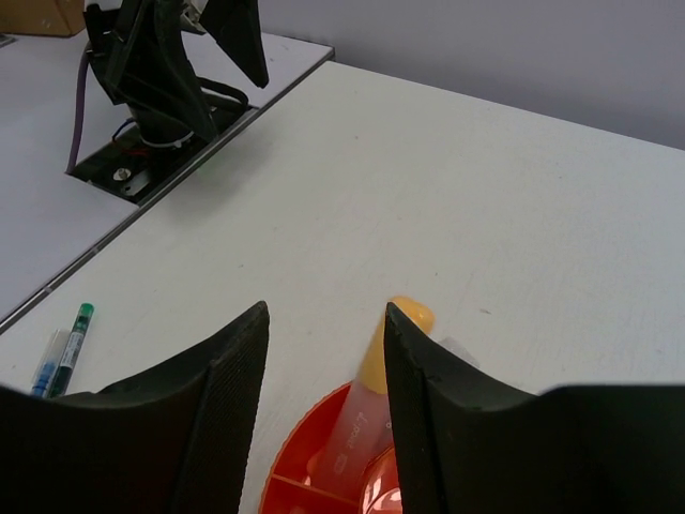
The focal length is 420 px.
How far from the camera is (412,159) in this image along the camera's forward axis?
0.482m

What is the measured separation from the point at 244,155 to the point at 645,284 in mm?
430

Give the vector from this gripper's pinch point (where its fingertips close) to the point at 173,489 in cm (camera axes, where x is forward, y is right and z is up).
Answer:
(-8.0, -2.2, -2.1)

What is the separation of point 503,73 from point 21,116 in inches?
25.66

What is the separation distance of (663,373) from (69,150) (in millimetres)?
649

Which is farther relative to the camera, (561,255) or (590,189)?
(590,189)

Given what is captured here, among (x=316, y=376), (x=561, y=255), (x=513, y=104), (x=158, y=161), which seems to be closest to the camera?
(x=316, y=376)

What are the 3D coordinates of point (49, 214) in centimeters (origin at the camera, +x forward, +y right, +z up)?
(43.7, -30.9, 5.1)

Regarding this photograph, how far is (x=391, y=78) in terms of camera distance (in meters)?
0.596

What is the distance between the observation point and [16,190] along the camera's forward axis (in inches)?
18.29

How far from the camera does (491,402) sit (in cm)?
6.6

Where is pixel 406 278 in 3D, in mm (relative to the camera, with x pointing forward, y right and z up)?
(375, 57, -14)

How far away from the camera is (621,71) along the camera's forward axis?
49.1 cm

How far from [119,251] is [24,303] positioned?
89mm

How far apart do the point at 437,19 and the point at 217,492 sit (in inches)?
24.19

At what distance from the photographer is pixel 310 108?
55.3 cm

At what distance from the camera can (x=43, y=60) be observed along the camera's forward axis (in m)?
0.660

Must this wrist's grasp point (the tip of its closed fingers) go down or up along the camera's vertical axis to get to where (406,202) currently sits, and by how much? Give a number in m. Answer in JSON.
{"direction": "up", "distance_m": 0.079}

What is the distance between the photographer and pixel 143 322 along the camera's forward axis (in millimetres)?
353

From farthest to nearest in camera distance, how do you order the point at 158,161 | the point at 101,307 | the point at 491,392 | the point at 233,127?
1. the point at 233,127
2. the point at 158,161
3. the point at 101,307
4. the point at 491,392

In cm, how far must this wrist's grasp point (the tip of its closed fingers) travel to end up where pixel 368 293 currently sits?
21.9

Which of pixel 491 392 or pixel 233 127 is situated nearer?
pixel 491 392

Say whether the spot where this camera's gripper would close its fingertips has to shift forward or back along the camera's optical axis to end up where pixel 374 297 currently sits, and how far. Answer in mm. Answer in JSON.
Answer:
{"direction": "forward", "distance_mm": 214}

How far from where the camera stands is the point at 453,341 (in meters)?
0.336

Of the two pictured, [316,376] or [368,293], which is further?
[368,293]

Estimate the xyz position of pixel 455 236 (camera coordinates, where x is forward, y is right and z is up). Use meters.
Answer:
(0.406, 0.109, 0.027)

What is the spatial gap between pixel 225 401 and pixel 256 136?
1.541 feet
